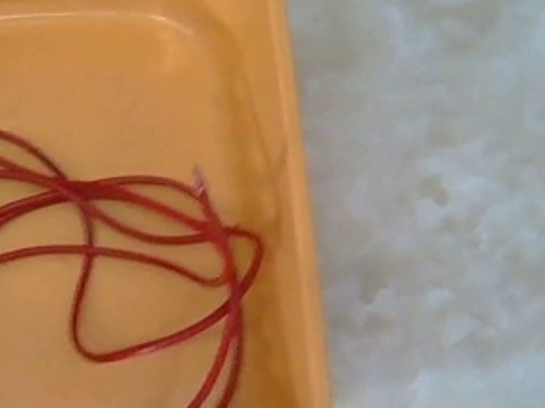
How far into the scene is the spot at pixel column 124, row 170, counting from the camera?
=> 296 mm
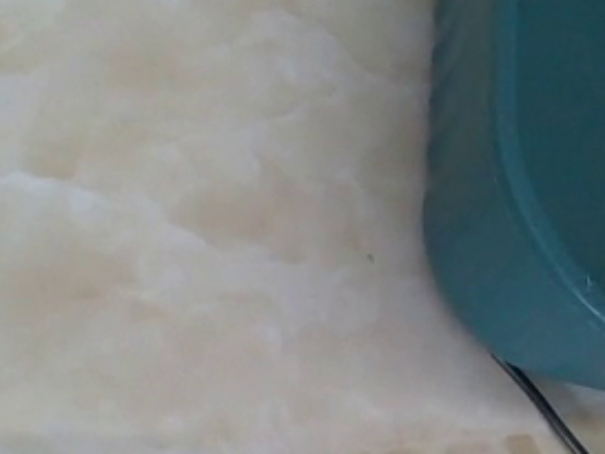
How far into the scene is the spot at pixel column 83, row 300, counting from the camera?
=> 203 mm
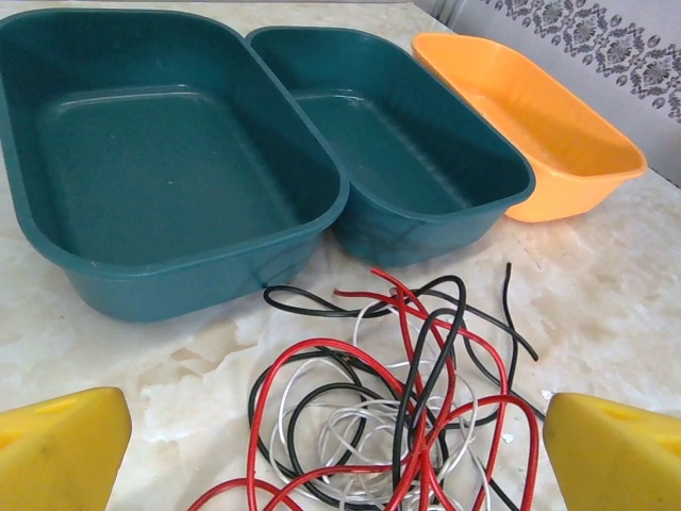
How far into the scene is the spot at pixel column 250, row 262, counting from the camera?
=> 207 mm
